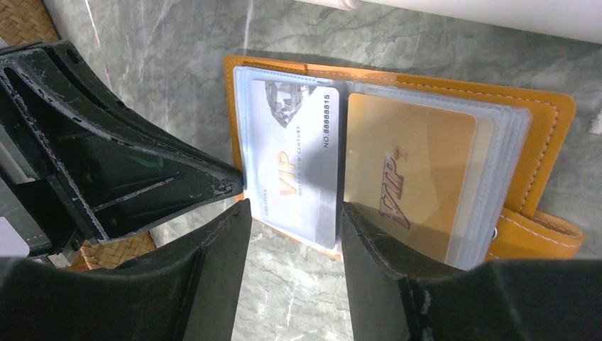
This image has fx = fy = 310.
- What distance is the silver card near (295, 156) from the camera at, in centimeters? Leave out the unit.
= 16.1
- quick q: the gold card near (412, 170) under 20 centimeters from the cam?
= Yes.
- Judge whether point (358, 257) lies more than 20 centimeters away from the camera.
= No.
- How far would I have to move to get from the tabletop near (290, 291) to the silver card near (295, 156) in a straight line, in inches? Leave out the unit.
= 4.2
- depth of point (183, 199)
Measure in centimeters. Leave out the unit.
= 18.4
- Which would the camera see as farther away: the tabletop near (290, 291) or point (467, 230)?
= tabletop near (290, 291)
